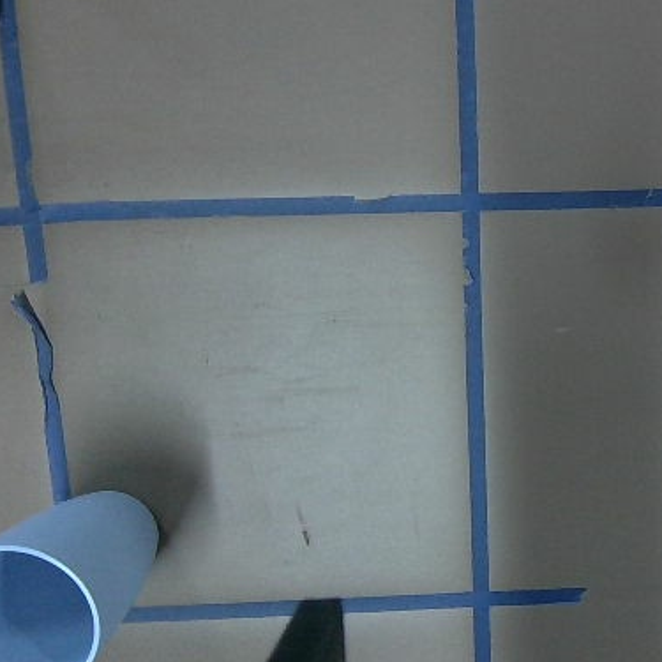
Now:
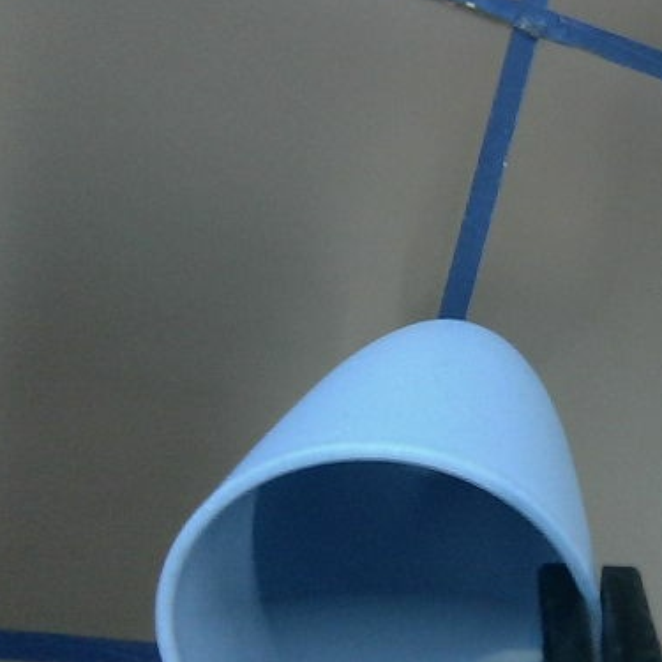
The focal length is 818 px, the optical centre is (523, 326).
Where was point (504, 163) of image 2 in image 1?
out of view
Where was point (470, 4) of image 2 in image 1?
out of view
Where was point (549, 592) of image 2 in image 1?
on the gripper
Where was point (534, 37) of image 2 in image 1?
out of view
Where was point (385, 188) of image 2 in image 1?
out of view
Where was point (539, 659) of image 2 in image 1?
on the gripper
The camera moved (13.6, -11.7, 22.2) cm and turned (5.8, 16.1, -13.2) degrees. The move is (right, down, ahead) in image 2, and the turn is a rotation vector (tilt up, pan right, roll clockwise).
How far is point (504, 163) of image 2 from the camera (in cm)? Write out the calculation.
Match in image 1: out of view, so can't triangulate
Estimated depth ≈ 28.8 cm
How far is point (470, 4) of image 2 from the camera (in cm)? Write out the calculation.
Match in image 1: out of view, so can't triangulate
Estimated depth ≈ 27.9 cm
